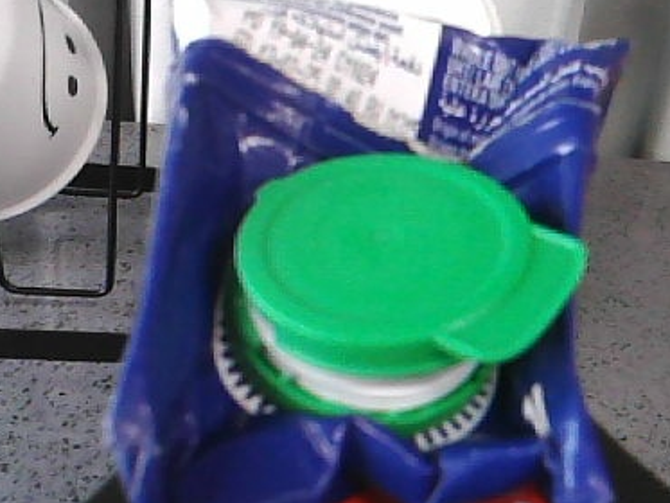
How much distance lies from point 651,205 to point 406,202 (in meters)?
0.413

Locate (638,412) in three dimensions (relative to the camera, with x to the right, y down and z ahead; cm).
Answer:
(11.8, 6.2, 33.9)

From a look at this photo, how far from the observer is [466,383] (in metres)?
0.082

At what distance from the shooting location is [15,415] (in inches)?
12.71

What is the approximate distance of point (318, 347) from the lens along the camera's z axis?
76 millimetres

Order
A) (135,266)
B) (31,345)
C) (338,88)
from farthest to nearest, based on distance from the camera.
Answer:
1. (135,266)
2. (31,345)
3. (338,88)

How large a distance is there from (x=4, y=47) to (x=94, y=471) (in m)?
0.141

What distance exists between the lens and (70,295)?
0.371 m

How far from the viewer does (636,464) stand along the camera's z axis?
0.299 ft

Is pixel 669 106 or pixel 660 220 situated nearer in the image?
pixel 660 220

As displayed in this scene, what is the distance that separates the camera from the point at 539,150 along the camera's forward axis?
0.298 feet

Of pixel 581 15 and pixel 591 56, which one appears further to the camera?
pixel 581 15

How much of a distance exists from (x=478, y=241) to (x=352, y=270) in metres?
0.012

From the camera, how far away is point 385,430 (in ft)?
0.256

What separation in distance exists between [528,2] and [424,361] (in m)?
0.421

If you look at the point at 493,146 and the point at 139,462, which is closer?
the point at 139,462

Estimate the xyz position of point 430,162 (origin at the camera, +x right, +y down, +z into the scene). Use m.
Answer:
(0.010, -0.009, 0.089)

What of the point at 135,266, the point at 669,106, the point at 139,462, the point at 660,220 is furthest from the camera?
the point at 669,106

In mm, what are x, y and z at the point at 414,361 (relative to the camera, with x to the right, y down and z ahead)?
(7, 10, 76)

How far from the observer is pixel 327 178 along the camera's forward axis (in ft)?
0.289

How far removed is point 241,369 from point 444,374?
1.9 centimetres

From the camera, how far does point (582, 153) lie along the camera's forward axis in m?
0.088

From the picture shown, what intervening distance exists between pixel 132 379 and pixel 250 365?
0.012m
